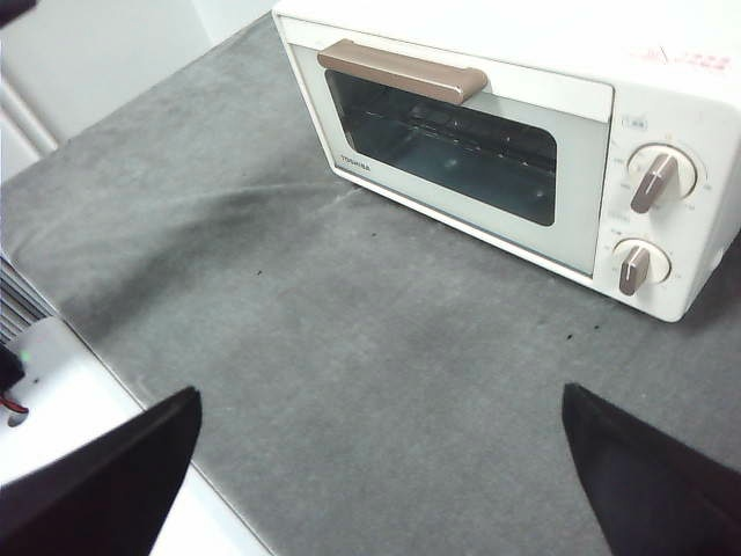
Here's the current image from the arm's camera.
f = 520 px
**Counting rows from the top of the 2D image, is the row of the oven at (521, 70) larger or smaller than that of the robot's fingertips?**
Smaller

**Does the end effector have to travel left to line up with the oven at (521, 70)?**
No

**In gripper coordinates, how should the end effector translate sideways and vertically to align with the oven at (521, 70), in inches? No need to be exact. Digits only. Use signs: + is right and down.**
[3, -3]

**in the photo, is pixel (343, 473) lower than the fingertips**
Yes

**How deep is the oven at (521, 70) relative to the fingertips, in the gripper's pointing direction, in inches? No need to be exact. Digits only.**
9

